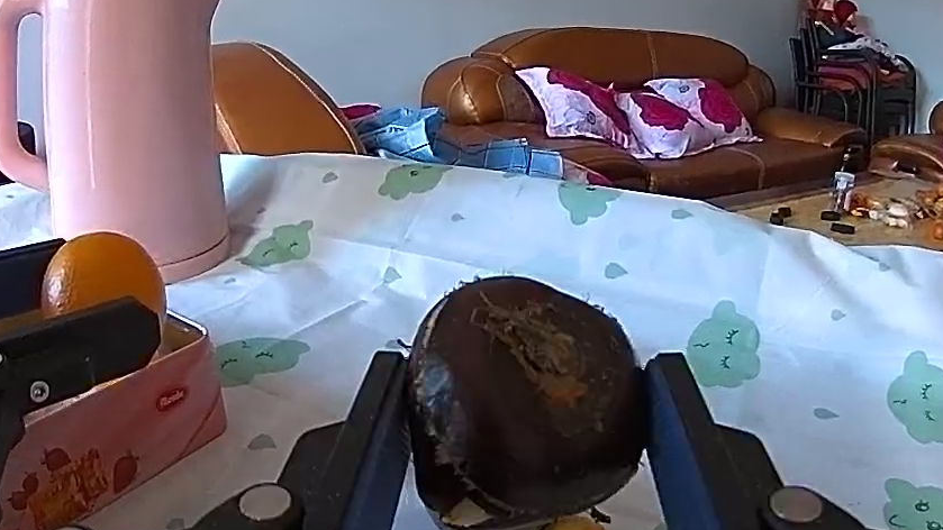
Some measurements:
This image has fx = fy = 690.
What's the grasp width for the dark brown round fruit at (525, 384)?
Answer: 37 millimetres
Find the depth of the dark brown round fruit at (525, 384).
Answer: 103 millimetres
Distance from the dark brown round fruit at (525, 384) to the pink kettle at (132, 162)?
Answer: 403 millimetres
